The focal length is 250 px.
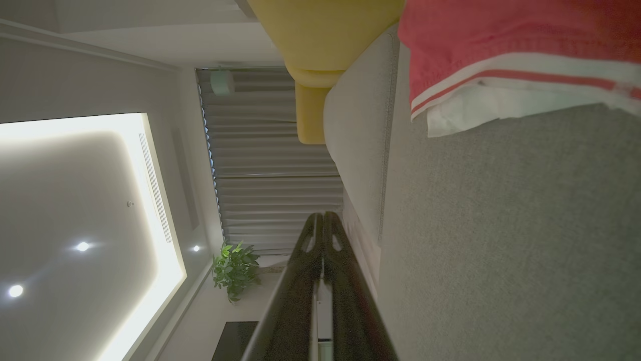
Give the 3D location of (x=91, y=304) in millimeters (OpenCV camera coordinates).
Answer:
(-2136, 965, 2213)

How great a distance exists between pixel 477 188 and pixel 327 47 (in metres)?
0.854

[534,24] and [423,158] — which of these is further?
[423,158]

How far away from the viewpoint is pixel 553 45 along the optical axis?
9.0cm

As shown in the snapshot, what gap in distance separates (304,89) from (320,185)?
162.1cm

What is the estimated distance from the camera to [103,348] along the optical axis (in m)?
2.335

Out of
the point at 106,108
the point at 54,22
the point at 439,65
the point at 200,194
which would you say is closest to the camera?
the point at 439,65

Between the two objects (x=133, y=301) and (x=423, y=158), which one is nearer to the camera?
(x=423, y=158)

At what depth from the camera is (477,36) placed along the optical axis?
0.126 meters

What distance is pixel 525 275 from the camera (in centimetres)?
13.9

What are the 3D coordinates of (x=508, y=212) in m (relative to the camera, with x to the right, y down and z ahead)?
(0.116, 0.007, 0.150)

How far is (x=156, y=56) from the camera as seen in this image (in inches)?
96.17

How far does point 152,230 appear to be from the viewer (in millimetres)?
3085

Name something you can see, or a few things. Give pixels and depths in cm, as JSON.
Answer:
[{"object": "garment", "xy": [515, 54], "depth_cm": 10.6}, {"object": "potted plant", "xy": [235, 267], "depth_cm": 341.1}]

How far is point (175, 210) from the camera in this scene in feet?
10.882

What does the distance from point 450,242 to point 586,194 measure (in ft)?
0.357

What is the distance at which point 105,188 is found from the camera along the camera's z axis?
2.350m

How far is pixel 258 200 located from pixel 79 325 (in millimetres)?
2474
